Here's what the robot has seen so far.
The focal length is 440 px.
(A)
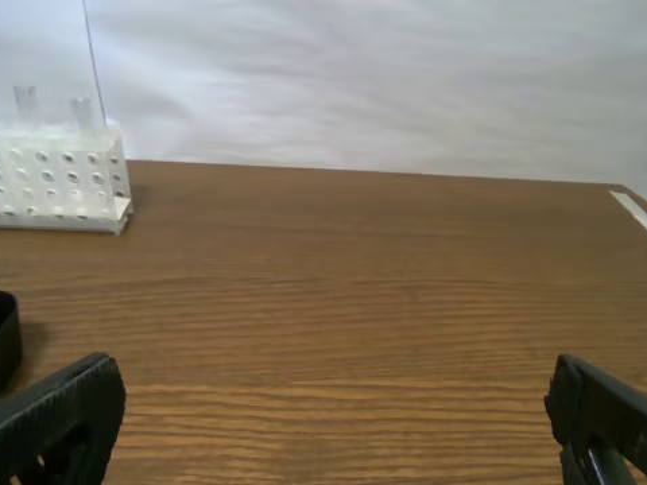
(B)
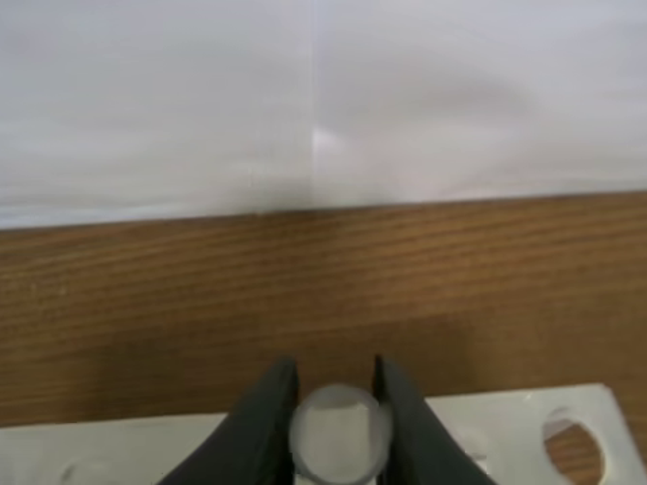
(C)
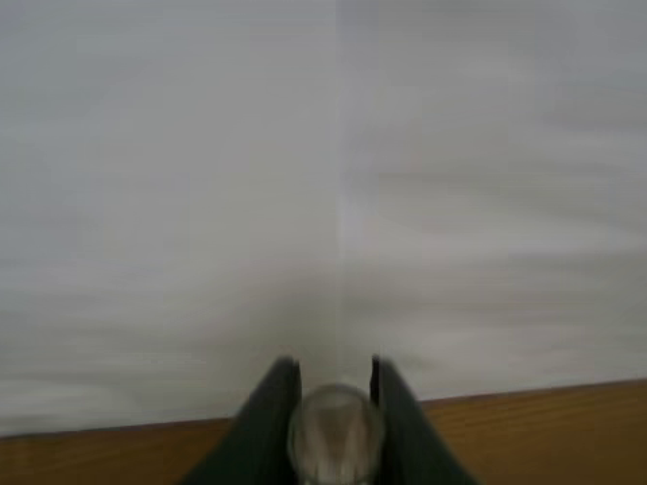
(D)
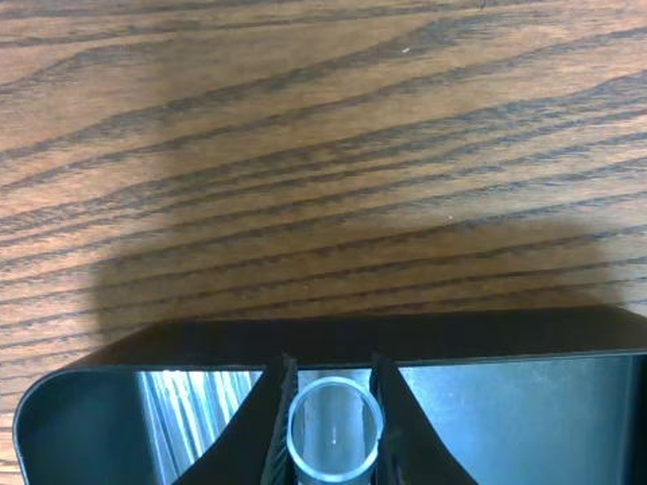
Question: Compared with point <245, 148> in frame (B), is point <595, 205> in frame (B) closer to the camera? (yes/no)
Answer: No.

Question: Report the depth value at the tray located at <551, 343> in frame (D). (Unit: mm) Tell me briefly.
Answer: Depth: 103 millimetres.

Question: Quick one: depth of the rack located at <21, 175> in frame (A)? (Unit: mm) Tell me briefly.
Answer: Estimated at 411 millimetres.

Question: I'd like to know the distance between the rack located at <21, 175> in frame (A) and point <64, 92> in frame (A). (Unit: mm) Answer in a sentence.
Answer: That's roughly 191 millimetres.

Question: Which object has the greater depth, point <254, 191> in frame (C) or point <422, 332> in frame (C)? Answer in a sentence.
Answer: The more distant is point <422, 332> in frame (C).

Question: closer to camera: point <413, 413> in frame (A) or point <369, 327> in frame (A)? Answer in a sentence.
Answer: Point <413, 413> in frame (A) sits closer.

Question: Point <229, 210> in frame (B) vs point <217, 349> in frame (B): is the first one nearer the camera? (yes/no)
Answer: No.

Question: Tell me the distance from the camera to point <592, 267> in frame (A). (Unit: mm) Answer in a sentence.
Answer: The depth is 471 millimetres.

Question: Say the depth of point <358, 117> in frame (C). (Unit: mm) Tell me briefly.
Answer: Depth: 306 millimetres.

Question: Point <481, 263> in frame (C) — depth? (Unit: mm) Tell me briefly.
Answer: About 401 millimetres.

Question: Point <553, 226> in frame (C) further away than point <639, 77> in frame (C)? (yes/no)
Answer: Yes.

